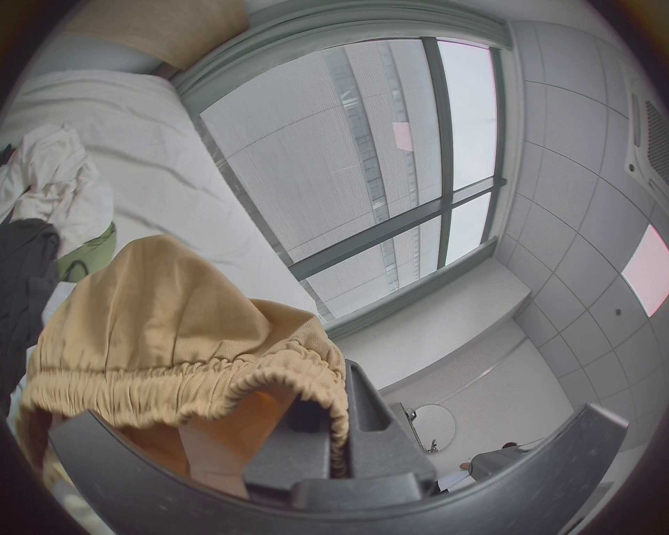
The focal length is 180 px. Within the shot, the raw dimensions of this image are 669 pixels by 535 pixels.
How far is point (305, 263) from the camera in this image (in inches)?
62.92

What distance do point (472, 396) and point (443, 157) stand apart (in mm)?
2912

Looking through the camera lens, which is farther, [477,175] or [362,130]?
[477,175]

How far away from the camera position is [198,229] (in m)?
0.51

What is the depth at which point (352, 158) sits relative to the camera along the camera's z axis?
1163mm

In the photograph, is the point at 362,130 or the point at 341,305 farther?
the point at 341,305

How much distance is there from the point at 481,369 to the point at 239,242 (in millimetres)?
3190

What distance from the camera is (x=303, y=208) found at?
4.271ft

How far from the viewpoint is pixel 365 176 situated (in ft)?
4.17

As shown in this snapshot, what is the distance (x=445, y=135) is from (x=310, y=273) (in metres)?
1.66

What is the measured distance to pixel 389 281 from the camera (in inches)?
80.07

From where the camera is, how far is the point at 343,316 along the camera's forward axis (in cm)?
203.8

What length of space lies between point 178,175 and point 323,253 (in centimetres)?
124.1

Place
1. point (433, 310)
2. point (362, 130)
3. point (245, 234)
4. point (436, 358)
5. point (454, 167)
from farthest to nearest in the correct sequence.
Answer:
1. point (433, 310)
2. point (436, 358)
3. point (454, 167)
4. point (362, 130)
5. point (245, 234)

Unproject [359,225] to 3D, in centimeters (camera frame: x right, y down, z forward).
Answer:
(22.2, -37.1, 154.7)

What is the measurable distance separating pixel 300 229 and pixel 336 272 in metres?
0.53

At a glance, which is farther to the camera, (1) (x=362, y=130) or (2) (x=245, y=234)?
(1) (x=362, y=130)

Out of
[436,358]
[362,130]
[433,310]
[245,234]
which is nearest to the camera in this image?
[245,234]

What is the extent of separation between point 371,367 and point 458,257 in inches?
72.72

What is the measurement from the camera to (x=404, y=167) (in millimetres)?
1292

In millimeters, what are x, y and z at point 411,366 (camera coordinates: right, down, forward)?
(874, 1109, 1773)

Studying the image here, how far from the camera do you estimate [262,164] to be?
40.00 inches

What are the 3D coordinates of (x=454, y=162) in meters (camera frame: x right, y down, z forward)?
(1.128, -0.982, 1.346)
